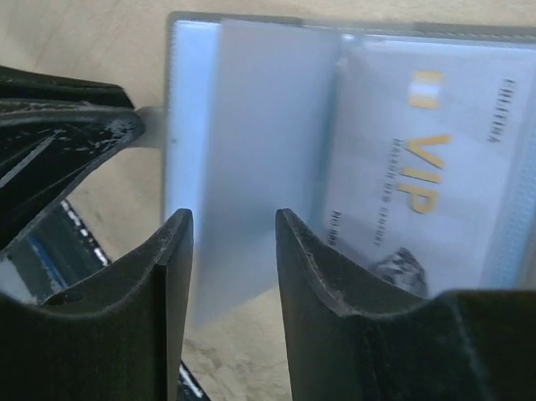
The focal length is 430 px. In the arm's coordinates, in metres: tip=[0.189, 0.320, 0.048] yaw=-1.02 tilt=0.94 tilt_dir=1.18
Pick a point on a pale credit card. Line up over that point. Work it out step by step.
Pale credit card: at (422, 156)
Going straight down, the gripper lands at: (237, 215)
Offset right in the image: about 0.054 m
Offset up in the image: about 0.023 m
Image right, in the arm's axes = (cos(yaw), sin(yaw)) = (cos(-1.02), sin(-1.02)) = (0.523, -0.852)
Image up, in the arm's axes = (-sin(yaw), cos(yaw)) = (0.852, 0.523)
Move = offset right * image right + offset up * image up = 0.054 * (0.523, -0.852) + 0.023 * (0.852, 0.523) = (0.048, -0.034) m
New position = tip + move = (0.189, 0.320) + (0.048, -0.034) = (0.237, 0.286) m
Distance to move = sqrt(0.048^2 + (-0.034)^2) = 0.059 m
Lined up already (within 0.02 m)? 0.059 >= 0.02, so no
